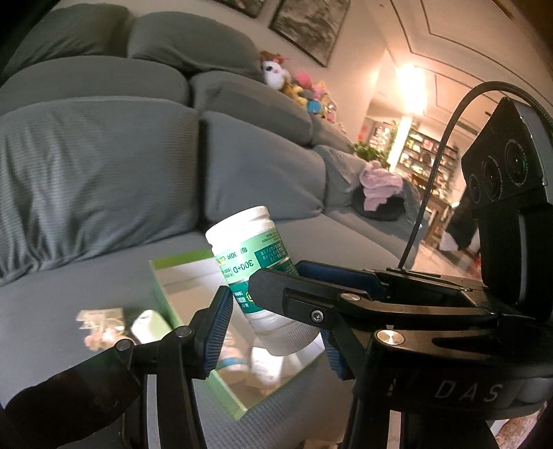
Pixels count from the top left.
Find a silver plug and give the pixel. No silver plug in view, so I can't say.
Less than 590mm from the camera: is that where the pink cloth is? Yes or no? no
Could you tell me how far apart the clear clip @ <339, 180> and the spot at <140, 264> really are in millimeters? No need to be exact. I'd need a view that shows the clear clip, and this one doesn't.
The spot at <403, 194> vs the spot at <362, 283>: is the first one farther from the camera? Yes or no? yes
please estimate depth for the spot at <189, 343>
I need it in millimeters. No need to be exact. The depth at the spot at <189, 343> is 70mm.
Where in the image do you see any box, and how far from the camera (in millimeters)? <172, 263>, 348mm
